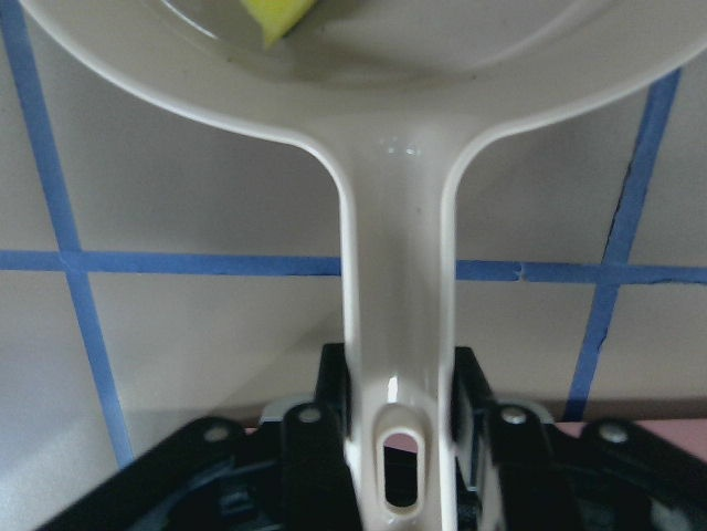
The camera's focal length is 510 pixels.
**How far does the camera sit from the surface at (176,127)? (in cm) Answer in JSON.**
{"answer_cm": 19.8}

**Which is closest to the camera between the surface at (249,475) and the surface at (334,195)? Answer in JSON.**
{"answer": "surface at (249,475)"}

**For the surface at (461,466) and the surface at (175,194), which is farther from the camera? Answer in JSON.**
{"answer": "surface at (175,194)"}

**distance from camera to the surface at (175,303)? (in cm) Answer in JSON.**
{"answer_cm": 22.6}

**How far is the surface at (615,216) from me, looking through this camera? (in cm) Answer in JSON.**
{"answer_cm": 21.1}

